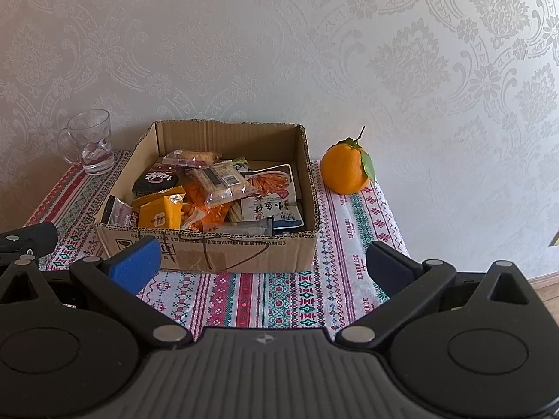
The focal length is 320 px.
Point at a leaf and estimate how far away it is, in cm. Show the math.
Position in the image: (367, 161)
Endpoints: (363, 151), (372, 181)
Span in the image = sqrt((372 - 363)^2 + (181 - 151)^2) = 31 px
Physical span: about 4.8 cm
Depth = focal length * physical span / span in the image = 320 * 4.8 / 31 = 49.5 cm
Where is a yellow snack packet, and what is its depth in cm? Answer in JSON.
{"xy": [159, 208], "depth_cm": 34.7}
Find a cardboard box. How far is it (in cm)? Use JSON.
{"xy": [264, 144], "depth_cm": 53.0}
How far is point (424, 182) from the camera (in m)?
0.601
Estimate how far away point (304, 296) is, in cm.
32.9
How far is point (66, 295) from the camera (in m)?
0.075
